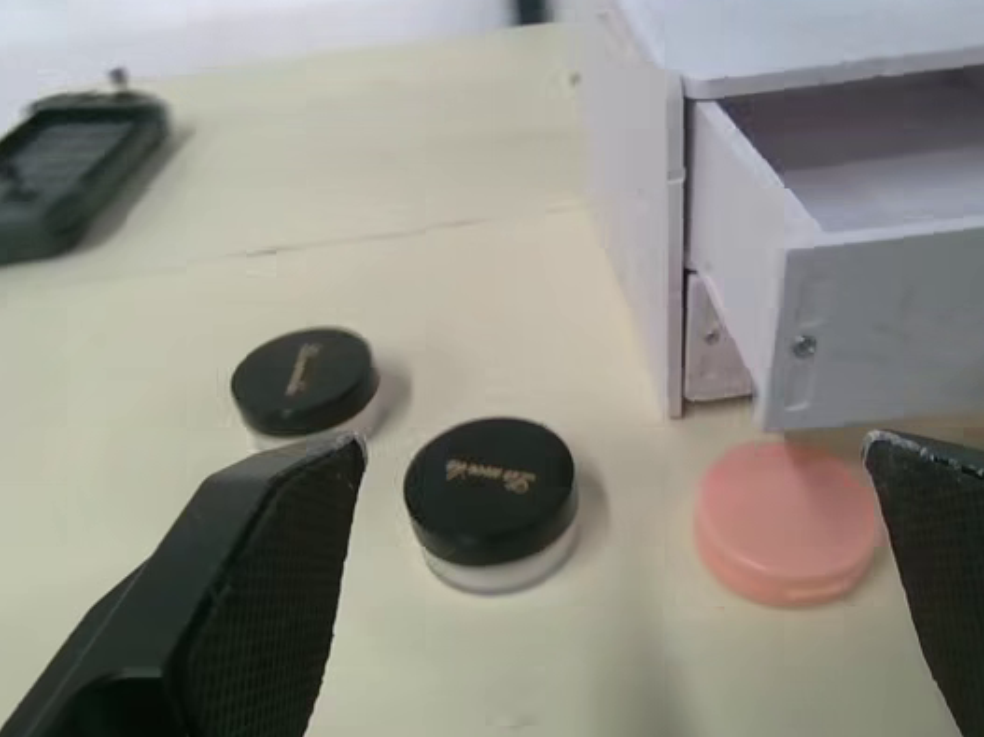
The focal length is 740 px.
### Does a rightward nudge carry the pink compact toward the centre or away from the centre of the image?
away from the centre

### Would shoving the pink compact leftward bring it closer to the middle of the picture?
yes

